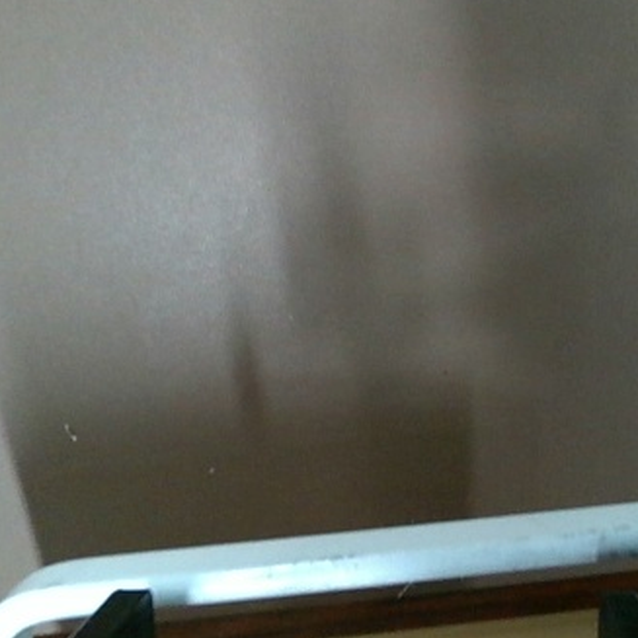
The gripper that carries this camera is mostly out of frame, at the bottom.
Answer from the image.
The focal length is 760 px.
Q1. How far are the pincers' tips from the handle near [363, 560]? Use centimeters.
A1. 1.1 centimeters

